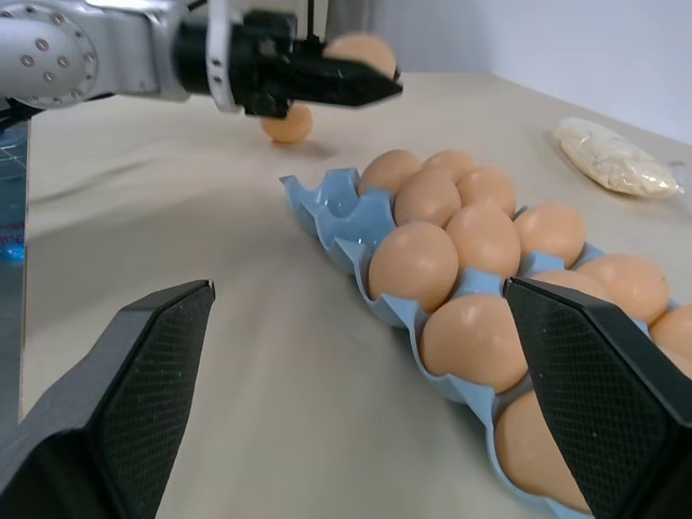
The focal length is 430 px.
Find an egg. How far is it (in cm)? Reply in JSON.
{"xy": [414, 260], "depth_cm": 19.3}
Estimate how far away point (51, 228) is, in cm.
26.1
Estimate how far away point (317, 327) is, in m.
0.21
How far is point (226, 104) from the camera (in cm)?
25.8
